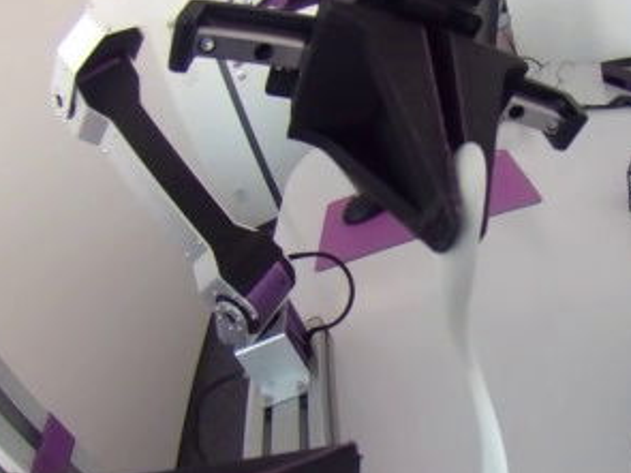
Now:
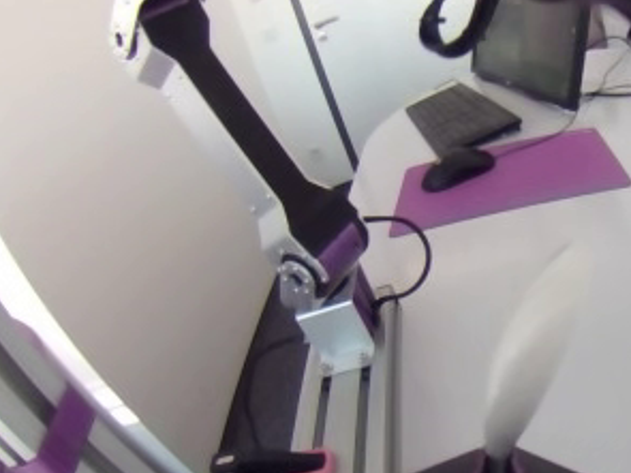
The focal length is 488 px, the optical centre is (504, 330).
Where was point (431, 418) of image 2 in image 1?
[366, 435]
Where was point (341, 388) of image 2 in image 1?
[282, 416]
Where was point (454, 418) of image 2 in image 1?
[387, 433]
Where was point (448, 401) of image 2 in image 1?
[382, 419]
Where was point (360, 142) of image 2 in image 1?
[282, 180]
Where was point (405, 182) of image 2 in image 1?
[327, 217]
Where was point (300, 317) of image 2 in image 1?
[238, 353]
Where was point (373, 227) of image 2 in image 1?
[299, 264]
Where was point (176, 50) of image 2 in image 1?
[109, 108]
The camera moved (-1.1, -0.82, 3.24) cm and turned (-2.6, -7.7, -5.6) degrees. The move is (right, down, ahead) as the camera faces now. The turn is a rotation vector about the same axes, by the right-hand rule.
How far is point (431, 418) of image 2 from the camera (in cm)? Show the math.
Match in image 1: (366, 435)
Lens distortion: too large to triangulate
Depth by eye ≈ 41.6 cm
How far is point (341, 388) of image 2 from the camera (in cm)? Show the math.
Match in image 1: (282, 416)
Lens distortion: too large to triangulate
Depth by eye ≈ 41.1 cm
